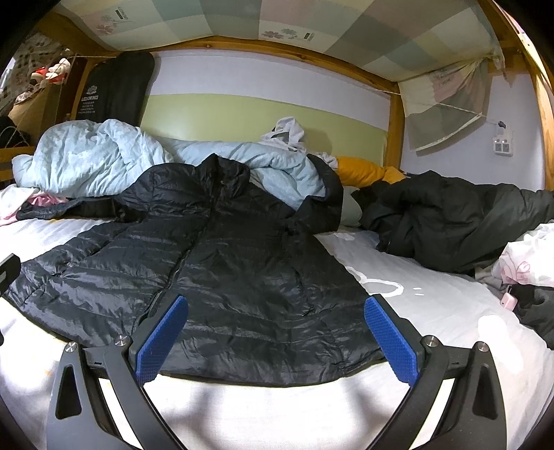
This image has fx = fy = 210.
The camera sees point 279,386 at a depth of 14.0cm.
For point 143,261 versus point 354,264, closer to the camera is point 143,261.
In the comparison between point 197,106 and point 282,305, the closer to the camera is point 282,305.
From where the picture was taken, point 307,94 is about 97.4cm away.
Judging by eye, point 273,314 is 21.0cm from the camera.
The direct distance between point 143,261 and point 282,305 works out to 20.4cm.
